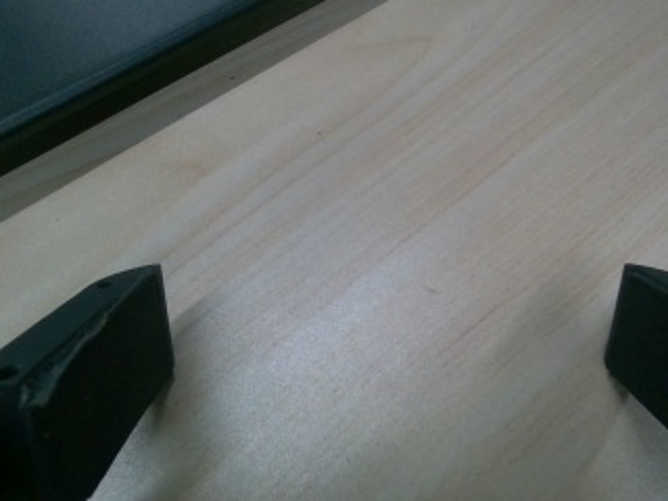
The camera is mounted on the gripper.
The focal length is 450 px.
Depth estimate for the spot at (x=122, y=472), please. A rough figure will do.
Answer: Close to 3 inches.
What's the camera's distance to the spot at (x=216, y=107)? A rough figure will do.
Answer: About 5 inches from the camera.
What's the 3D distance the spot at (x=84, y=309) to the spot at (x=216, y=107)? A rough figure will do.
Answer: Close to 3 inches.
